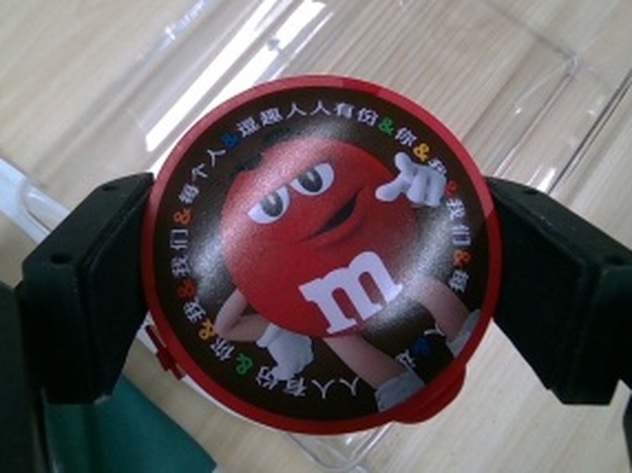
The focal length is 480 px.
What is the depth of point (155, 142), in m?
0.266
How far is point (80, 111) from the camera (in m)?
0.268
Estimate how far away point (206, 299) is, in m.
0.080
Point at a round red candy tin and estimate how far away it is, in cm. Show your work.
Position in the image: (323, 242)
Endpoints: (142, 254), (500, 254)
Apparent span = 500 - 142 = 358 px
Actual span ≈ 6.1 cm
Distance = focal length * actual span / apparent span = 480 * 6.1 / 358 = 8.2 cm
